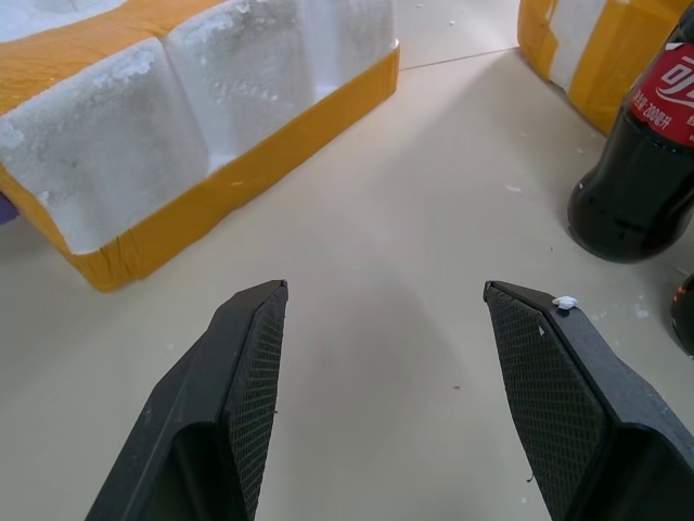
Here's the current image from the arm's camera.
Operator: If I'm looking through this camera, how far away is the point at 170,185?
Robot: It's roughly 205 millimetres from the lens.
Operator: Is the point at 124,287 more distant from the camera than 400 millimetres?
Robot: no
Operator: depth check: the point at 542,237 beyond the point at 383,97?
Robot: no
